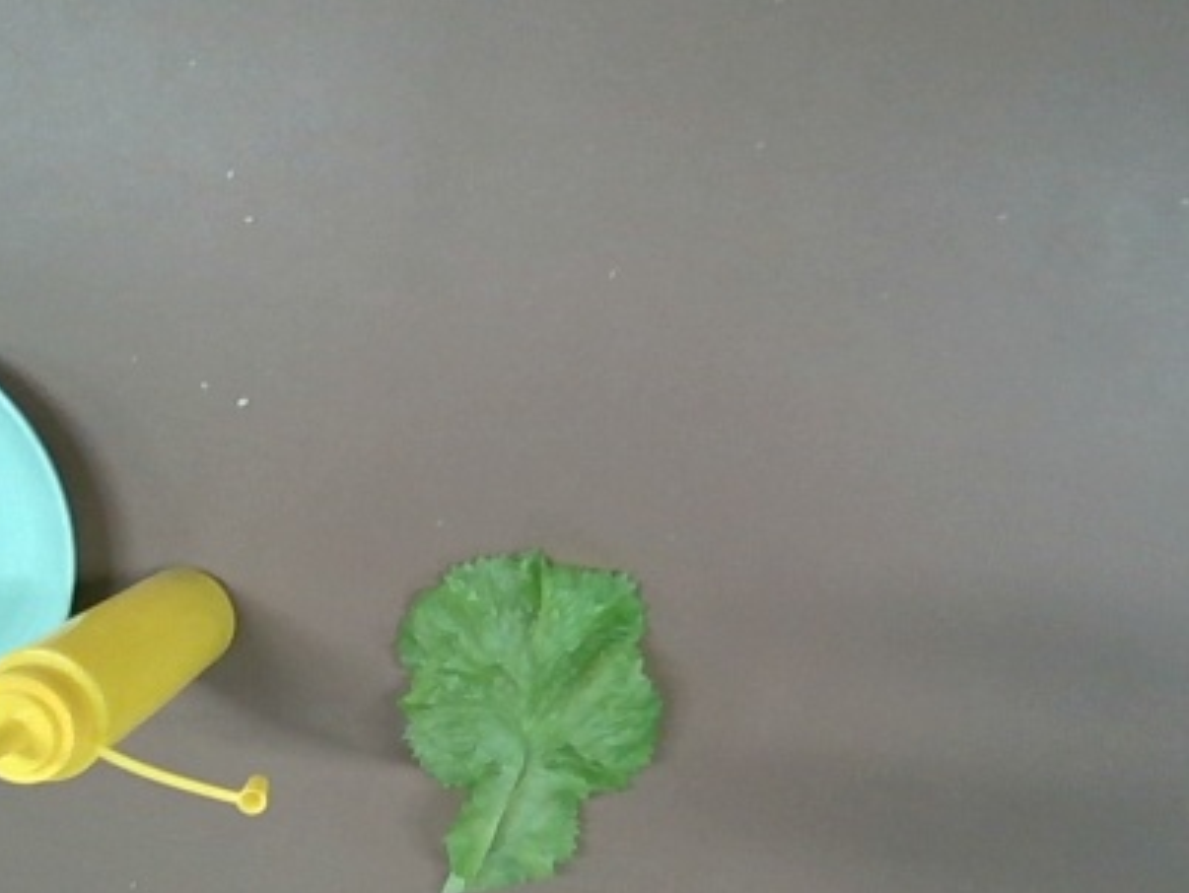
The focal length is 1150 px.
Question: Edge to edge, how wide is the green lettuce leaf, in centimetres? Roughly is fine. Say it as you would aloud.
Answer: eleven centimetres

Question: Can you see whether the green lettuce leaf or the yellow squeeze bottle is farther from the camera?
Answer: the green lettuce leaf

Question: What's the 3D distance the yellow squeeze bottle @ (54, 702) to the green lettuce leaf @ (536, 711), in centimetres? Roughly is fine. Say it as you would aloud.
Answer: twenty-one centimetres

